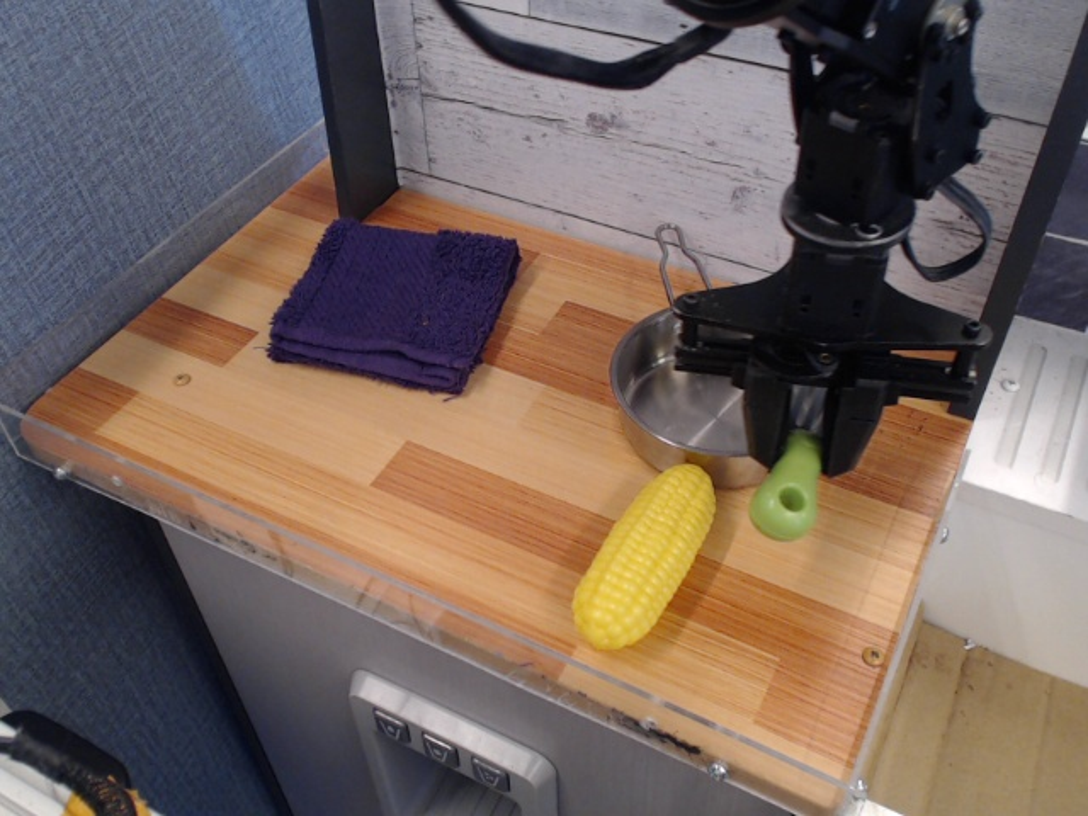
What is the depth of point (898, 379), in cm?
35.5
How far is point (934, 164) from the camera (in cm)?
29.3
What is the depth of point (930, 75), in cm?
26.4
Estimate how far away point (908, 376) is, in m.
0.35
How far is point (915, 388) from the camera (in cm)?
35.6
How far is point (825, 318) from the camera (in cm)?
33.6
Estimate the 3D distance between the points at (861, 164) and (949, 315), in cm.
8.1
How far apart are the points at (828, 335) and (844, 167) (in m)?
0.06
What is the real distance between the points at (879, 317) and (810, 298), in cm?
3.2
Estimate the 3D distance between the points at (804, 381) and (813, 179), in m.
0.08
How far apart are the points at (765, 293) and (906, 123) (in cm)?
8.7
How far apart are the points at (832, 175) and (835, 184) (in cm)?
0.3
